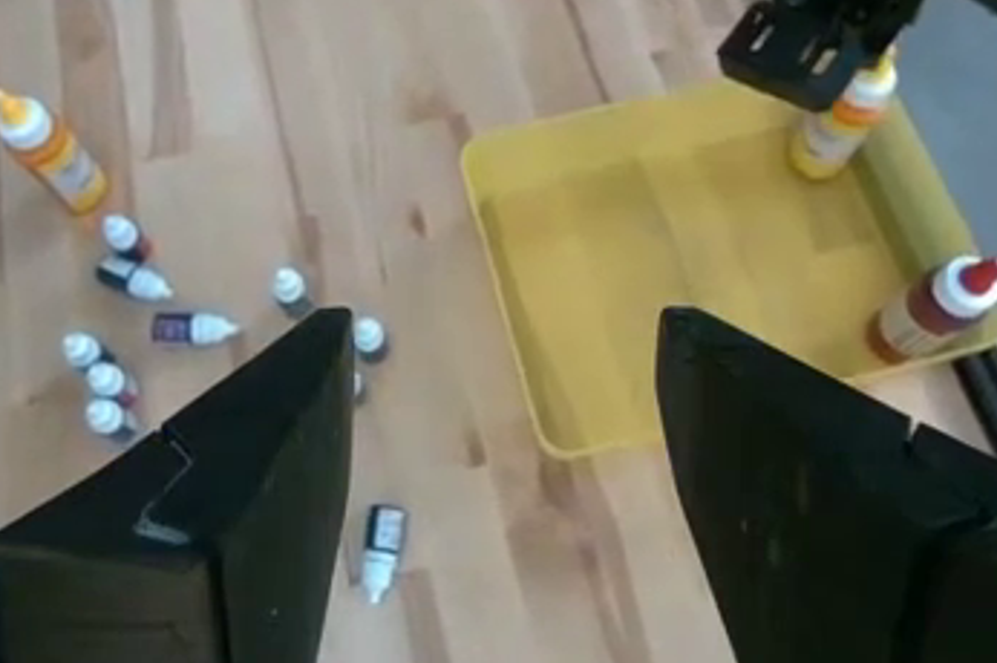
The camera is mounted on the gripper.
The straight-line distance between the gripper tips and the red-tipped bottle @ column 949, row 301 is 426 mm.
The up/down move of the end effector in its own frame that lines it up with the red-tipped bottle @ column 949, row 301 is 152 mm down.
